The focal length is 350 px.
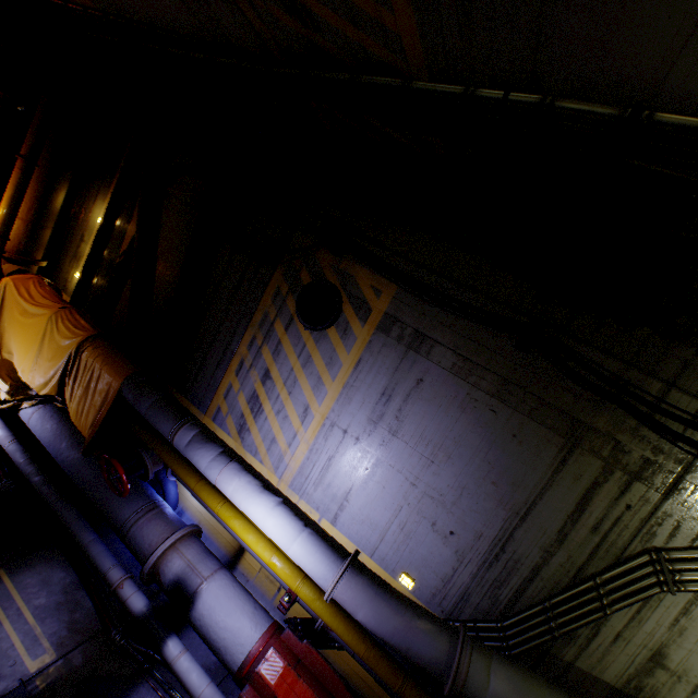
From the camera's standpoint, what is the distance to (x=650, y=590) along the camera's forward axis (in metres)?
3.82

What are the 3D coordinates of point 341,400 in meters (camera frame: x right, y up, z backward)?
(-0.11, -0.80, -5.40)

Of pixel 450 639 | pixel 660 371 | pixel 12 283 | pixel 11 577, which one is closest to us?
pixel 450 639

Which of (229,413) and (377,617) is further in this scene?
(229,413)

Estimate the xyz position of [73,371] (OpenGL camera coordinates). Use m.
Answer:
(-4.72, -0.38, -5.98)

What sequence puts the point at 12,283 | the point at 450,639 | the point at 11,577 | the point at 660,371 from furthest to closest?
1. the point at 12,283
2. the point at 11,577
3. the point at 660,371
4. the point at 450,639

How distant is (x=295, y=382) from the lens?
573 centimetres

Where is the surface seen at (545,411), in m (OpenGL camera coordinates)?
(2.45, -0.78, -4.34)

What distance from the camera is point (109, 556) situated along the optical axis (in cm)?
496

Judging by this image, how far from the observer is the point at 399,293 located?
5125 millimetres

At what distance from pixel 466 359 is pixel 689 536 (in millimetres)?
2974

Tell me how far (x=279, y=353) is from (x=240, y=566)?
3.68 m

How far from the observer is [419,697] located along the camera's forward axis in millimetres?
3756

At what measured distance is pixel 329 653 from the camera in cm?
526

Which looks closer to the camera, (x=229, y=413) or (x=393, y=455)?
(x=393, y=455)

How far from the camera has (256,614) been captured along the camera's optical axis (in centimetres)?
475

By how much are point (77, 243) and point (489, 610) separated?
418 inches

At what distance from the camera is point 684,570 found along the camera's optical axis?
12.3 ft

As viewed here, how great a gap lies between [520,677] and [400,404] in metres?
3.06

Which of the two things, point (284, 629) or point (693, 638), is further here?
point (284, 629)

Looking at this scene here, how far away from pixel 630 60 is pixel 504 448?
12.7 feet

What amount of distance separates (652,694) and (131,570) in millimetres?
6775

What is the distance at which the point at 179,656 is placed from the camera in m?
4.32
